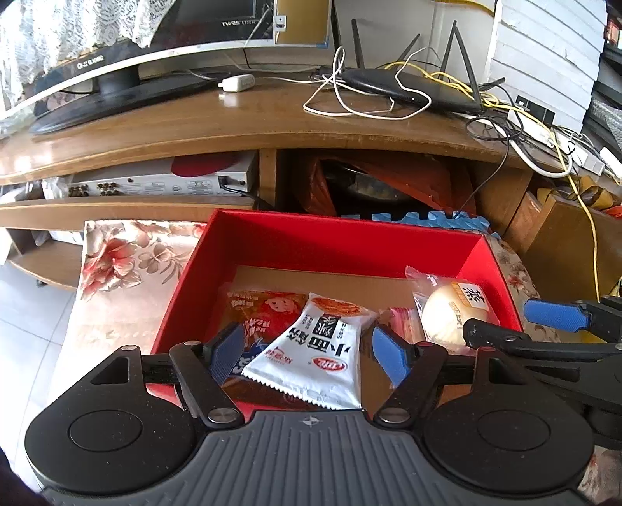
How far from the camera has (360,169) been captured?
39.6 cm

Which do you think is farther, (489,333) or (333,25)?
(333,25)

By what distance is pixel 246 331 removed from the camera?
23.3cm

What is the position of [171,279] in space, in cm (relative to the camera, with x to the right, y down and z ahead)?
(-15.6, 1.9, 29.8)

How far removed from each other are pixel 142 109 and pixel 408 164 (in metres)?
0.442

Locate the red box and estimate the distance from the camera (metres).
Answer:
(342,245), 0.295 metres

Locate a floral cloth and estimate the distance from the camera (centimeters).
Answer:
[128,257], 31.5 centimeters

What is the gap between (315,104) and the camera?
35.3cm

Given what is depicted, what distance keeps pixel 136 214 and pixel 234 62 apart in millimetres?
484

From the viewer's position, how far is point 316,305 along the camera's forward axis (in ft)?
0.827

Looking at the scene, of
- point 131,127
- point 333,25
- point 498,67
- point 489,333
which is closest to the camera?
point 489,333

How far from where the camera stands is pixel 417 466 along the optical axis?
43 mm

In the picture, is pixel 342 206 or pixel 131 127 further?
pixel 342 206

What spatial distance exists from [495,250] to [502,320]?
168mm

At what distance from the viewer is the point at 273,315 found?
25.0 cm

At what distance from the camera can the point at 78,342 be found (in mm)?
225

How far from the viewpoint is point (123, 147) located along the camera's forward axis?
0.260 metres

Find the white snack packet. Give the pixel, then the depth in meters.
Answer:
[311, 358], 0.185 meters

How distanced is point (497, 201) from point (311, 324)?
1.521 ft

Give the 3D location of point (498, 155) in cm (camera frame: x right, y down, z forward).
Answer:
(24.9, -14.1, 30.7)

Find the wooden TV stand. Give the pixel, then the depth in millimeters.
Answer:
(241, 129), 281 millimeters
